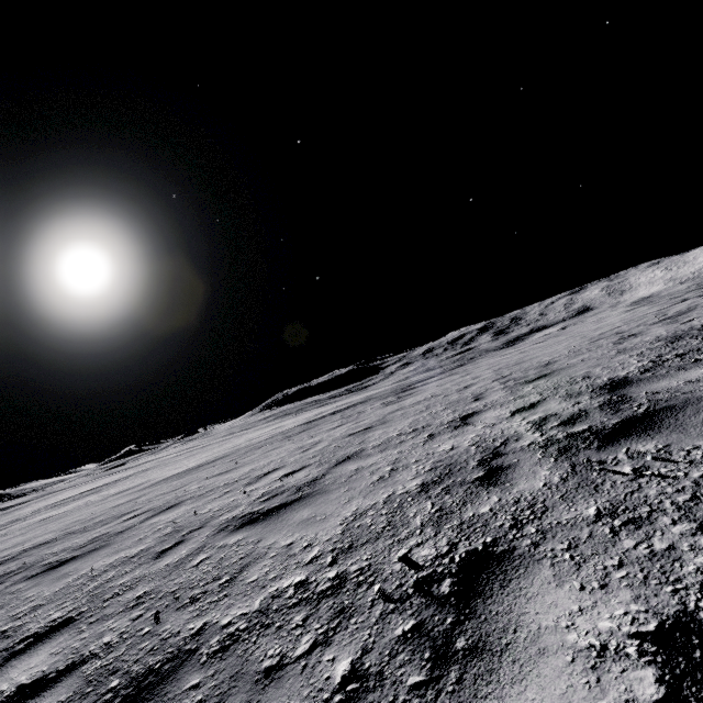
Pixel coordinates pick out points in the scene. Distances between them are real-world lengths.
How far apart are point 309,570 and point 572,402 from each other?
391 cm

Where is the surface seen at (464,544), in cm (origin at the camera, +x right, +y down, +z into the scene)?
(78, 133, 242)

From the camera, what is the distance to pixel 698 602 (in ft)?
4.79

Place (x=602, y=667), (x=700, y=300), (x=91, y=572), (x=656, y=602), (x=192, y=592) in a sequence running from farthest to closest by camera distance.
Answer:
(x=700, y=300) > (x=91, y=572) > (x=192, y=592) > (x=656, y=602) > (x=602, y=667)

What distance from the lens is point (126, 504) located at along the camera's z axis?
1022 centimetres

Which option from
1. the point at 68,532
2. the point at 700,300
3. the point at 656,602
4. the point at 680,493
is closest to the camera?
the point at 656,602

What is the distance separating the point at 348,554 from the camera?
112 inches

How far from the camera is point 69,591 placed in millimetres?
4312

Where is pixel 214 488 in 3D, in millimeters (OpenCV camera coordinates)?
(-2997, 2997, 7703)

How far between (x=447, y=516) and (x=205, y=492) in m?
6.33

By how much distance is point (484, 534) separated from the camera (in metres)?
2.45

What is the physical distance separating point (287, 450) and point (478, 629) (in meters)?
8.13

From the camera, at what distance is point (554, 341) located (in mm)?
15664

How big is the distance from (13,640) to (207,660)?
2.93 m

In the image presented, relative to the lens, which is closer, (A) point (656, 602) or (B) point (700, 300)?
(A) point (656, 602)

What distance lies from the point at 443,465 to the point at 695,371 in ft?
10.5

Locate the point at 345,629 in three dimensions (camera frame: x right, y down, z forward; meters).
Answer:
(-0.03, 1.61, 2.03)

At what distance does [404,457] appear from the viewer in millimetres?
4867

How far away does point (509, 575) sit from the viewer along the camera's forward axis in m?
1.99

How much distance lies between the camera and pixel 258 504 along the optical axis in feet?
16.7

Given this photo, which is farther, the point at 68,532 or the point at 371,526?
the point at 68,532

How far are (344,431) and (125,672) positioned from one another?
284 inches

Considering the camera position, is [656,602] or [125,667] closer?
[656,602]
